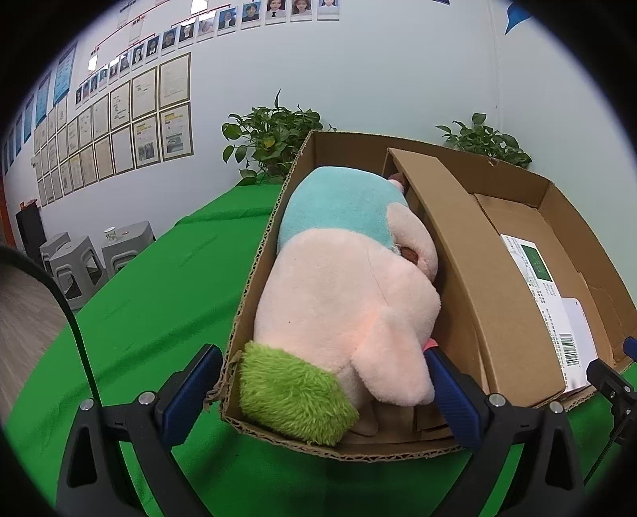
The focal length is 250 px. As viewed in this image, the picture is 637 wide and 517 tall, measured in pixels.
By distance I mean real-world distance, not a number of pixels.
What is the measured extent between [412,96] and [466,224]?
114.6 centimetres

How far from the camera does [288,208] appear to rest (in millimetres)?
157

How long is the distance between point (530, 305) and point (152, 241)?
1554 mm

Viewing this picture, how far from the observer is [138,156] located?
1.088m

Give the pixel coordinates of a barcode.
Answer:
(569, 349)

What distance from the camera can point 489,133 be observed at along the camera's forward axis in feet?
2.512

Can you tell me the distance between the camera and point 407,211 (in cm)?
13.9

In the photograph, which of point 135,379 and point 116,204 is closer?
point 135,379

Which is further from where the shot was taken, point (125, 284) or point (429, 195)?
point (125, 284)

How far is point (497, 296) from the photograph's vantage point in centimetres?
9.9

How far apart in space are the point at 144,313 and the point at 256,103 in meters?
1.138

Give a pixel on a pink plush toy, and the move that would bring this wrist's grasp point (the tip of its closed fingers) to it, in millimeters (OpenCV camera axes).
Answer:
[342,290], offset (9, -28, -30)

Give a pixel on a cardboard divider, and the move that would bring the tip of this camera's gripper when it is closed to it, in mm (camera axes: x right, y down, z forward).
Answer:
[469, 278], offset (75, -32, -24)

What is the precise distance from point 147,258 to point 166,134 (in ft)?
3.880

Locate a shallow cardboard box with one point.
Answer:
(254, 278)

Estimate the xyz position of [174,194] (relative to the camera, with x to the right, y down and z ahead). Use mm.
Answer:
(-877, -477, 1216)

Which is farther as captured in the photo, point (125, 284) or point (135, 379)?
point (125, 284)

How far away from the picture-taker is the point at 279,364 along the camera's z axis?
0.288ft

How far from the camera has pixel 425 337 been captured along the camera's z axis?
0.105 metres

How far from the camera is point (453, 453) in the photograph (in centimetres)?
11.3

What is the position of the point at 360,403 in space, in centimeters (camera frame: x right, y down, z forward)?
(1.8, 5.7, 9.6)
